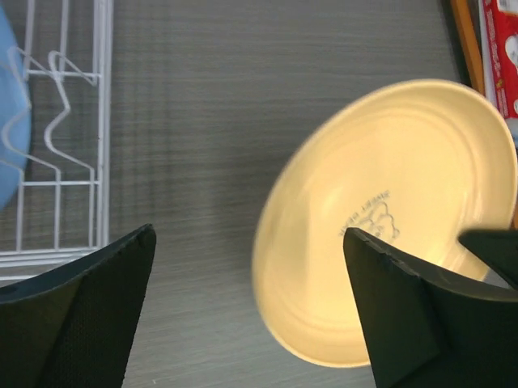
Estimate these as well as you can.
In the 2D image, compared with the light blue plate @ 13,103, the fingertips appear lower.
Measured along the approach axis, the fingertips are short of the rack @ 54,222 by 9.5 cm.
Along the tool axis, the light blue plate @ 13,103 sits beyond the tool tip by 16.5 cm.
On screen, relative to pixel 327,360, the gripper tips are higher.
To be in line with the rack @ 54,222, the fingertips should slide 19.5 cm left.
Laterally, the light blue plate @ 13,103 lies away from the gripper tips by 21.6 cm left.
